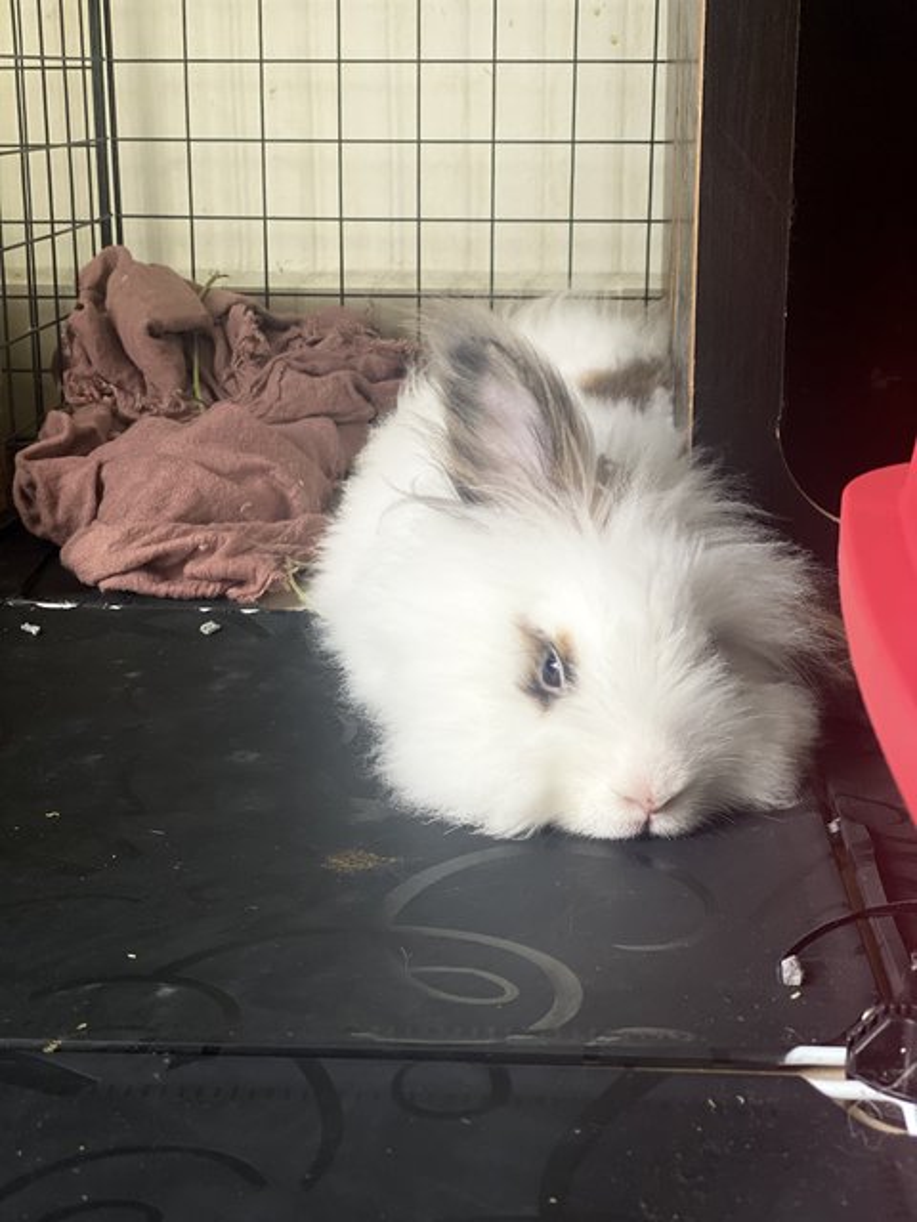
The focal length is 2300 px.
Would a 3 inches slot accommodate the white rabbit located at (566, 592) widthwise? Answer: Nope.
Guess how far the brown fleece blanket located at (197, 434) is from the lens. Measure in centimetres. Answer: 119.0 centimetres.
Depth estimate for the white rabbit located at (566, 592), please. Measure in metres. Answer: 0.816 metres.
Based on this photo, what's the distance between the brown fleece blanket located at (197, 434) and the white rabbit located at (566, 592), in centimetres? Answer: 42.1 centimetres.
